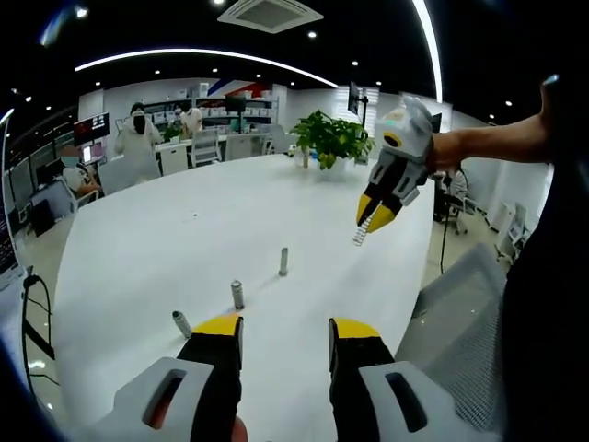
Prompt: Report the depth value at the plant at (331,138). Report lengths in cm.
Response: 78

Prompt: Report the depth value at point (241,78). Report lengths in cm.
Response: 485

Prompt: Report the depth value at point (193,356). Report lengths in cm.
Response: 6

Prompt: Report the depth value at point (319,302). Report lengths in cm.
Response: 31

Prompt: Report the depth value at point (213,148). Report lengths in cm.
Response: 277

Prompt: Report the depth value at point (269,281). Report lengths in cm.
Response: 34

